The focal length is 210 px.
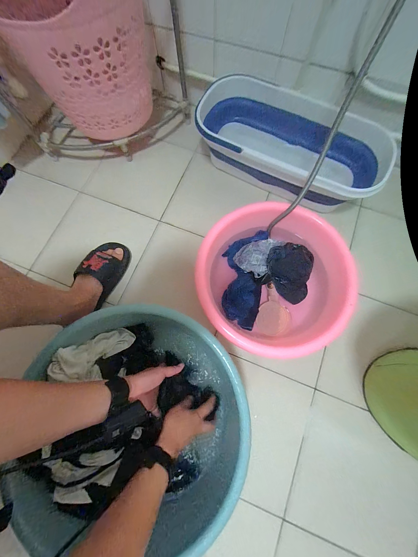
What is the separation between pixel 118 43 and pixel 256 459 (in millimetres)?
1021

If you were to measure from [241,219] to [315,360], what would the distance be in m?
0.435

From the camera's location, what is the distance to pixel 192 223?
0.954 m

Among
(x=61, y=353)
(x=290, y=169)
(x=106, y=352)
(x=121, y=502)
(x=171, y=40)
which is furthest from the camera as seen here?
(x=171, y=40)

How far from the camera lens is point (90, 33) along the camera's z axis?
419 mm

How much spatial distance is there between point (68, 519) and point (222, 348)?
0.396m

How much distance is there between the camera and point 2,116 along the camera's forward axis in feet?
1.982

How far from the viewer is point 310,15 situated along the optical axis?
0.487 m

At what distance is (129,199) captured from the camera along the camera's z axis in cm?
85.3

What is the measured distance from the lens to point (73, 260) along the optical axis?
27.25 inches

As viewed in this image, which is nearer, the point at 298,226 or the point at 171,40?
the point at 298,226

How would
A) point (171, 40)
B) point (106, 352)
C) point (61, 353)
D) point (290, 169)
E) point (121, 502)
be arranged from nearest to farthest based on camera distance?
point (121, 502) → point (61, 353) → point (106, 352) → point (290, 169) → point (171, 40)

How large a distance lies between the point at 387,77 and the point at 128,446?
1.017 metres

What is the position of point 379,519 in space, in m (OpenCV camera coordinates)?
(0.401, 0.567, 0.499)

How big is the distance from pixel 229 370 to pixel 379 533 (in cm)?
53.8

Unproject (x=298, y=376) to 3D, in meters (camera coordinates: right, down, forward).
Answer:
(0.241, 0.264, 0.572)

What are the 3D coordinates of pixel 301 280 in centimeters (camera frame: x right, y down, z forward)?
(25.1, 0.7, 57.7)

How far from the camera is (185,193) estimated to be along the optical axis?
860mm

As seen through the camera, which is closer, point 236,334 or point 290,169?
point 236,334

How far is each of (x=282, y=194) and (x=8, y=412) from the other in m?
0.787

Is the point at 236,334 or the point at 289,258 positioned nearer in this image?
the point at 236,334

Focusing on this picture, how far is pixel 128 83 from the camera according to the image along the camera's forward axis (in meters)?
0.559

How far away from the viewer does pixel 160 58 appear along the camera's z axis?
68.6 centimetres
